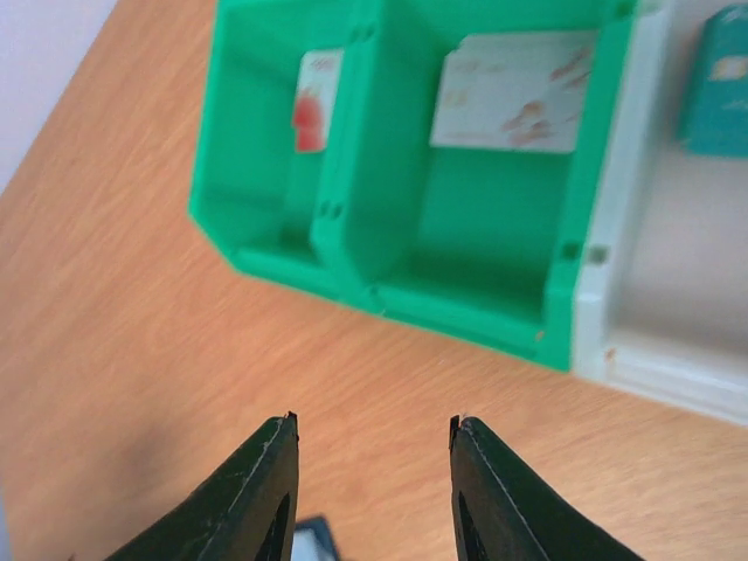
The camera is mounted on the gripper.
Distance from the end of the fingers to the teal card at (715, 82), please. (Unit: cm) Approx. 21.0 centimetres.
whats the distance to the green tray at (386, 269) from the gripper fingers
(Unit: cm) Approx. 17.9 centimetres.
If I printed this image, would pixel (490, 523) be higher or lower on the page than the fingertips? Lower.
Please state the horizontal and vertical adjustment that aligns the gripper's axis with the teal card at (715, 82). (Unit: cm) 14.4 centimetres to the right; 6.2 centimetres up.
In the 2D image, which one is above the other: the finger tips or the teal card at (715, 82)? The teal card at (715, 82).
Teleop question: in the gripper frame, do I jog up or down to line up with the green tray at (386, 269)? Down.
